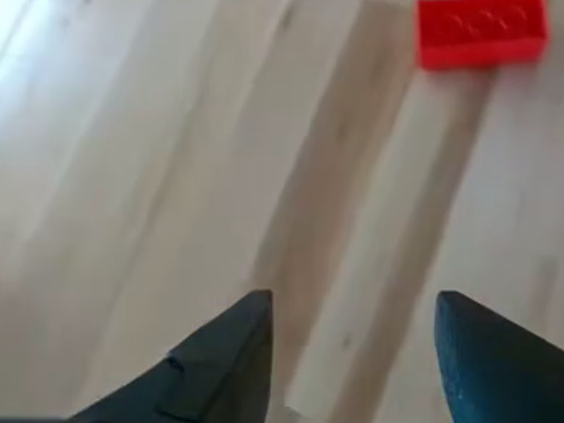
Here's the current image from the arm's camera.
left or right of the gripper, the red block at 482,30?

right

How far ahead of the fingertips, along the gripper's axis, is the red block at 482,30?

around 19.1 centimetres

